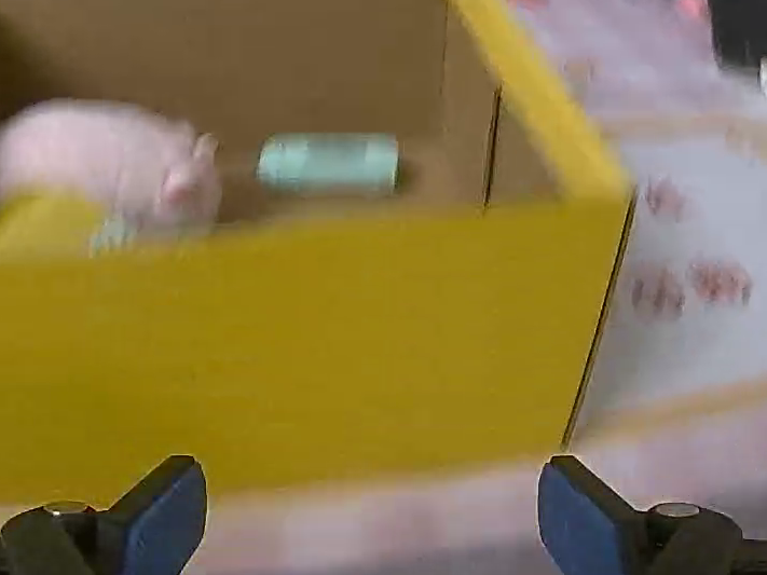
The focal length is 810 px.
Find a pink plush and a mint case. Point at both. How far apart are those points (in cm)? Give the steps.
Pink plush: pixel (100, 174), depth ≈ 30.3 cm
Mint case: pixel (327, 163), depth ≈ 38.3 cm
Difference in the image plane ≈ 8.7 cm
Depth difference = 38.3 - 30.3 = 8.0 cm
Straight-line distance = √(difference in the image plane² + depth difference²) = √(8.7² + 8.0²) = 11.8 cm
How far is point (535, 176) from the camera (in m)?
0.267
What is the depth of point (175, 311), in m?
0.204
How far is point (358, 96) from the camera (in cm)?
40.0
